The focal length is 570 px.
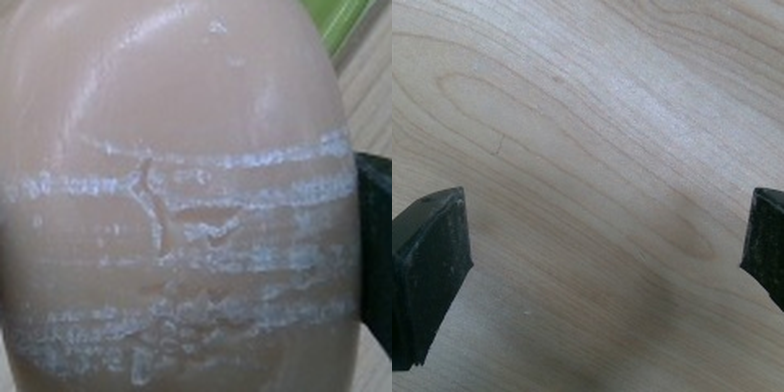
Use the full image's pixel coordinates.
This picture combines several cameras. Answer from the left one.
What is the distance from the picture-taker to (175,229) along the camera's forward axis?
73mm

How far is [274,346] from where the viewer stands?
78 mm

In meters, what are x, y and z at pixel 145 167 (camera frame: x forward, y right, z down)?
(0.072, -0.007, -0.004)

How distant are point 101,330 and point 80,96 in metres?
0.030

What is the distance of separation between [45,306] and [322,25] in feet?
0.420

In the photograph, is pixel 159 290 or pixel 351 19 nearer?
pixel 159 290

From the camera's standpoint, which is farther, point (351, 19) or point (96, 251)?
point (351, 19)

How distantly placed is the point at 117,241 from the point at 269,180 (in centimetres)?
2.1

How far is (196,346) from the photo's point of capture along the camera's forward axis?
75 millimetres

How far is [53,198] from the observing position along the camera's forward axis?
72 millimetres

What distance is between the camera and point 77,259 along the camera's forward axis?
0.238 ft

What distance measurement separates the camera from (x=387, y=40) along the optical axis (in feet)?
0.673

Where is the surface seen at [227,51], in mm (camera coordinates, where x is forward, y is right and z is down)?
(76, 4, -19)

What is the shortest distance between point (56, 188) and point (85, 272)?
0.011 metres

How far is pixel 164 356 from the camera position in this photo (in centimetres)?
7.4

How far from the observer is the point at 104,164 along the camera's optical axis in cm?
7.2

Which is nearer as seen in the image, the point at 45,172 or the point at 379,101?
the point at 45,172

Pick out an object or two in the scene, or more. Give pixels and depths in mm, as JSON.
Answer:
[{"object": "soap", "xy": [172, 211], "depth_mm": 73}]
